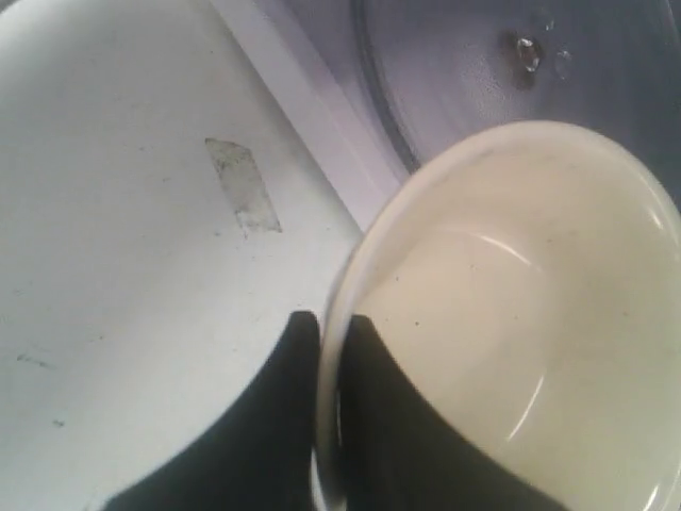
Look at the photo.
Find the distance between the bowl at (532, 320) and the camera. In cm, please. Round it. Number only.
17
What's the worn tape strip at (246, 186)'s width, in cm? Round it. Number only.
2
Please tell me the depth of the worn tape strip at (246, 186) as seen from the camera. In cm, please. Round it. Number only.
26
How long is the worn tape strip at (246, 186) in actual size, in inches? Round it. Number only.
2
